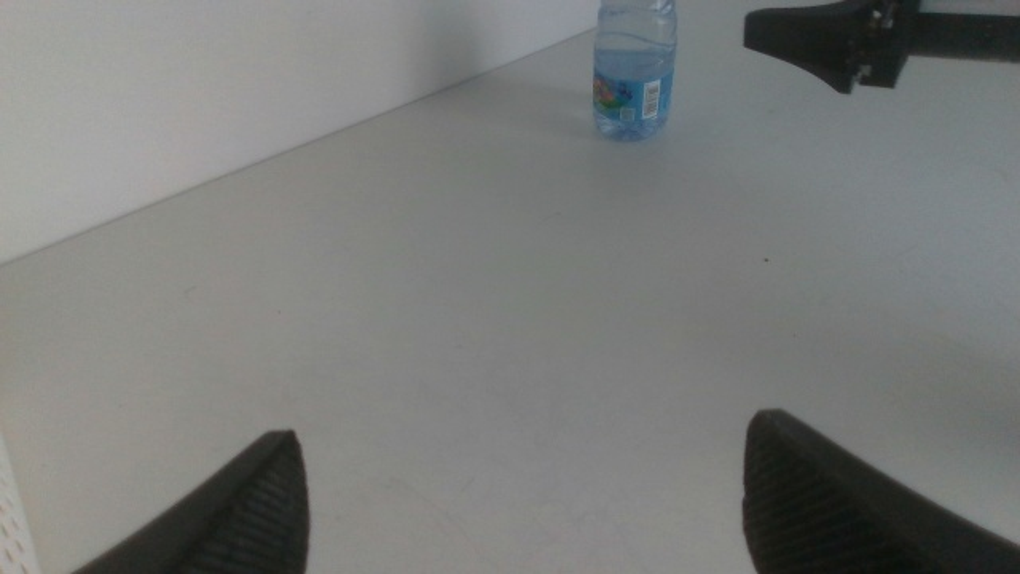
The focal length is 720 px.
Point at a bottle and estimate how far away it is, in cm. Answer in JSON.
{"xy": [636, 72], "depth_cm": 56.6}
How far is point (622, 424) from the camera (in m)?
0.428
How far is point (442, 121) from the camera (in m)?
0.661
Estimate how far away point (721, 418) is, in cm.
42.6
